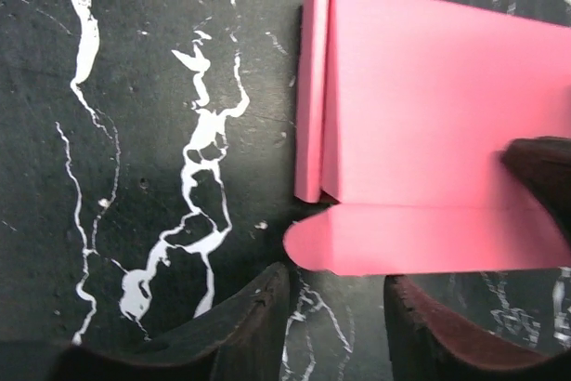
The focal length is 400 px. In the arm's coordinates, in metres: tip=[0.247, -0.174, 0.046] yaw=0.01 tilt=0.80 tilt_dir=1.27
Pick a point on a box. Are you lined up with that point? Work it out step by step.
Box: at (438, 122)
Where the gripper would land if lowered vertically: (334, 274)
Gap right in the image ≈ 0.038 m
Gap up in the image ≈ 0.056 m
Image right, in the arm's axes = (cos(yaw), sin(yaw)) = (cos(0.01), sin(0.01)) = (1.000, 0.010)
Image up, in the arm's axes = (-sin(yaw), cos(yaw)) = (-0.010, 1.000)
Move = gap right * image right + gap up * image up = 0.038 * (1.000, 0.010) + 0.056 * (-0.010, 1.000) = (0.037, 0.056) m
Target = tip + move = (0.247, -0.174) + (0.037, 0.056) = (0.284, -0.118) m
Length of the move = sqrt(0.037^2 + 0.056^2) = 0.067 m
Lined up (within 0.02 m)? 0.067 >= 0.02, so no
